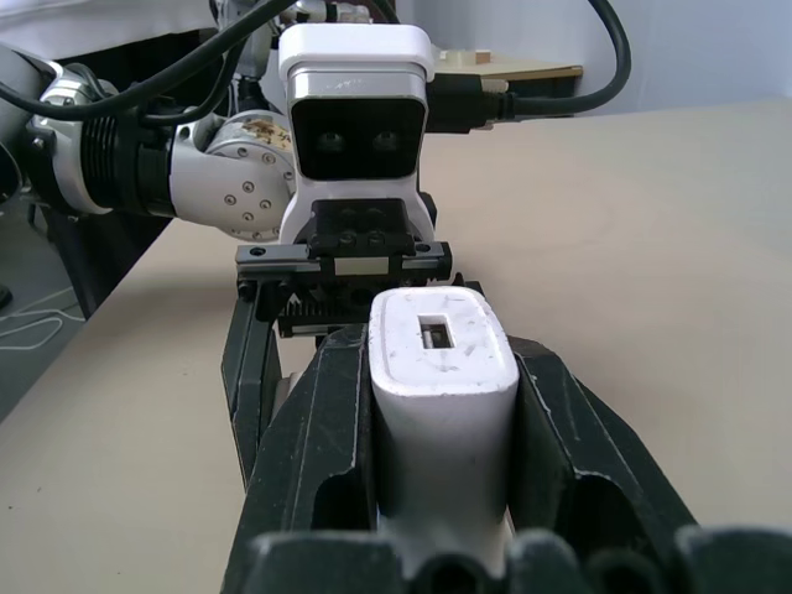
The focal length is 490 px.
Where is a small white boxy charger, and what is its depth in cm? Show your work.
Position in the image: (441, 359)
Endpoints: (379, 432), (509, 430)
Apparent size = sqrt((509 - 379)^2 + (432 - 430)^2) = 130 px
Real size ≈ 1.9 cm
Distance from the camera = focal length * real size / apparent size = 490 * 1.9 / 130 = 7.2 cm
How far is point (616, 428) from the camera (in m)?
0.065
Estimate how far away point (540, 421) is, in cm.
6.6
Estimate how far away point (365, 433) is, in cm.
6.2
